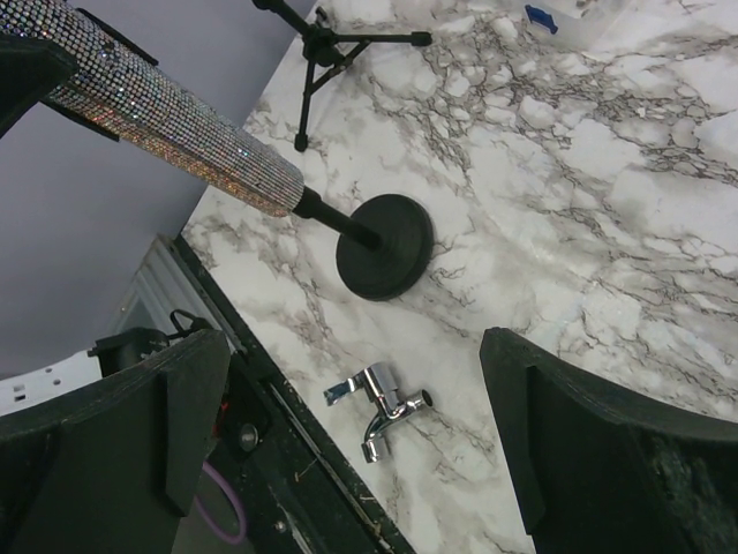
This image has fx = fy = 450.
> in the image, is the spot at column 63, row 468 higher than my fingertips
No.
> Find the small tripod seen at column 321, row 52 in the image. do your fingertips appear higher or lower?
Lower.
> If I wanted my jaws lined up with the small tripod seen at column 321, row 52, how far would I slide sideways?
47 mm left.
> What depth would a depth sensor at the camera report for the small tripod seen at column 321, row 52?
About 494 mm.
